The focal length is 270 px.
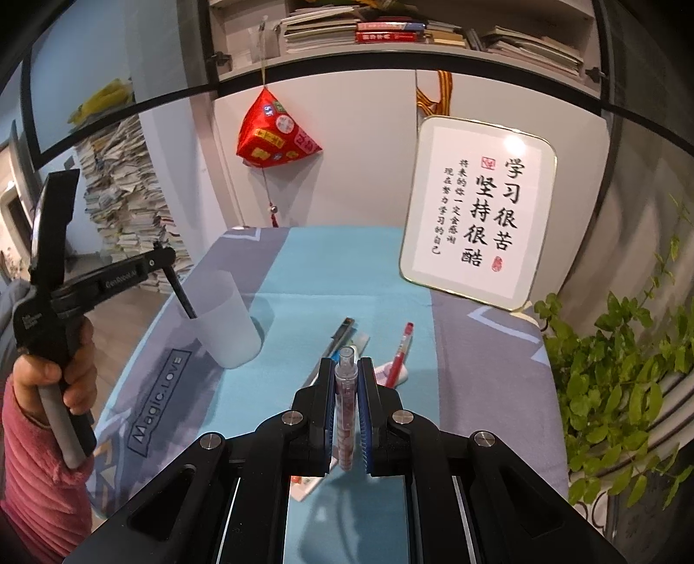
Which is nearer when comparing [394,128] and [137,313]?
[394,128]

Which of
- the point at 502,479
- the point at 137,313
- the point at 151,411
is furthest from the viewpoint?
the point at 137,313

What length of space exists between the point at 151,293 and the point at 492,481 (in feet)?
5.448

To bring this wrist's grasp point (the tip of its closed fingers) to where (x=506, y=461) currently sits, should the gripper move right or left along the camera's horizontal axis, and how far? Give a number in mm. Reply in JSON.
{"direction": "right", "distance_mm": 44}

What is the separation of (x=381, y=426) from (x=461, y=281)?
0.310 meters

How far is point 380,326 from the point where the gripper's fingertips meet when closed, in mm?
203

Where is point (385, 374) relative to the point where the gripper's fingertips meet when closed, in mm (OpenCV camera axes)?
(40, 43, 135)

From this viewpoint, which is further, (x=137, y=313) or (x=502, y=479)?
(x=137, y=313)

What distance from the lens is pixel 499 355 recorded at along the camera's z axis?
0.276 m

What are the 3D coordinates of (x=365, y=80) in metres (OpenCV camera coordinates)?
(0.045, -0.473, 0.441)

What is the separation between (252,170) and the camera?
25.68 inches

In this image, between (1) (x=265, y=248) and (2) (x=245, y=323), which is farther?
(1) (x=265, y=248)

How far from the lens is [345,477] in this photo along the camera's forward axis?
20.4cm

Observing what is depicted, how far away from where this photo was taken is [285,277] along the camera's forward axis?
410 millimetres

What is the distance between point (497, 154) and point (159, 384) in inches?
21.03

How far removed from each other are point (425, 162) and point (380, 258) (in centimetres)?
16.8

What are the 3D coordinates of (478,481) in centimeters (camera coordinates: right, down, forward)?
(3.6, 4.9, 5.2)

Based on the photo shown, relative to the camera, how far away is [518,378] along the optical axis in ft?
0.824

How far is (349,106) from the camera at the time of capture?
49.4 centimetres

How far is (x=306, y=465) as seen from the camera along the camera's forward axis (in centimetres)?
6.7

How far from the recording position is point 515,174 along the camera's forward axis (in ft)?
0.863

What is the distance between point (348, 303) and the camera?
36.0 cm

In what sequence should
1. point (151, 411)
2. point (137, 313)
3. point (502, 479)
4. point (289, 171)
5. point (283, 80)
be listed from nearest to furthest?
point (502, 479) < point (151, 411) < point (283, 80) < point (289, 171) < point (137, 313)

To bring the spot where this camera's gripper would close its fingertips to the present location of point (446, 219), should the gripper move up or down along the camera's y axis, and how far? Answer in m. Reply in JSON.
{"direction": "up", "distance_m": 0.139}

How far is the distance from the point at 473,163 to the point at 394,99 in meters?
0.319

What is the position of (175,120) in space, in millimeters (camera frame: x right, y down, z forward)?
(-453, -472, 494)

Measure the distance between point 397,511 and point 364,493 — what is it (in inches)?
1.39
